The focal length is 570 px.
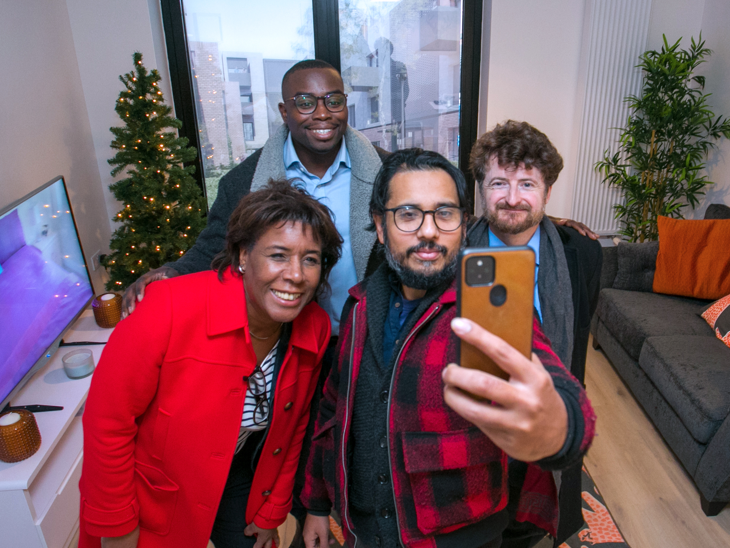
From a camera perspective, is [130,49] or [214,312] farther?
[130,49]

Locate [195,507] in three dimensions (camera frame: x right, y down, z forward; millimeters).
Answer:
(-409, 565, 1398)

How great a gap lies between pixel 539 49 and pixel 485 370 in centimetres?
370

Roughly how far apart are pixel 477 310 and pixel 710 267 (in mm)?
3033

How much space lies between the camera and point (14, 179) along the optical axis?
2750mm

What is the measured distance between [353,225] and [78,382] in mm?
1518

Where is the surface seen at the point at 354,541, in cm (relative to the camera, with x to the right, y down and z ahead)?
(-2, 63, 135)

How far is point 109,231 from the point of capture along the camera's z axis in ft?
12.9

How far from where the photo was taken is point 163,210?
3.13m

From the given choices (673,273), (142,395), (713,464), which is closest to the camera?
(142,395)

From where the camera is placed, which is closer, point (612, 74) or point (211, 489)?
point (211, 489)

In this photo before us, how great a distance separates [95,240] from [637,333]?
10.7ft

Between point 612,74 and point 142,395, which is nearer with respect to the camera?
point 142,395

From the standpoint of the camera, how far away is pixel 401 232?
1.15 metres

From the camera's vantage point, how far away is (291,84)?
1.90 metres

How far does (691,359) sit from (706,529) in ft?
2.46

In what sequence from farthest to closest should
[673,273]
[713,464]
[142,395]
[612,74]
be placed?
1. [612,74]
2. [673,273]
3. [713,464]
4. [142,395]

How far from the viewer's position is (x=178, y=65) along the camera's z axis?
3926mm

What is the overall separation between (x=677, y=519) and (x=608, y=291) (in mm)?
1410

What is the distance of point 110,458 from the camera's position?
1277 millimetres

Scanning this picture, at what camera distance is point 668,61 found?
134 inches

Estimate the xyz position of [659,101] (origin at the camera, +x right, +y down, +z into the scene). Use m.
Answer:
(1.85, -1.08, 3.52)

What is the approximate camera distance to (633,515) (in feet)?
7.44
